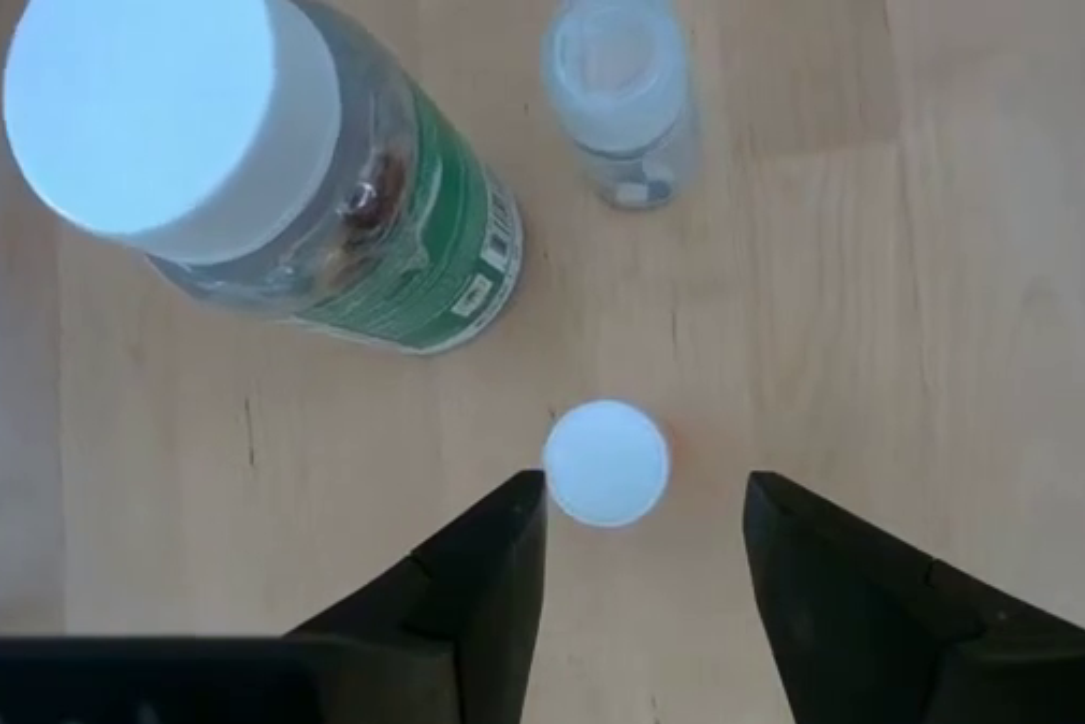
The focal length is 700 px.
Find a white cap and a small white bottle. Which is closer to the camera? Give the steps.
White cap: pixel (170, 93), depth: about 10.4 cm
Small white bottle: pixel (613, 52), depth: about 15.0 cm
Compare the depths: 10.4 < 15.0
Closer: white cap
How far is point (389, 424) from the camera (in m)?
0.217
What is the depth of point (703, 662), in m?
0.197
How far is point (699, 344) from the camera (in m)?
0.203
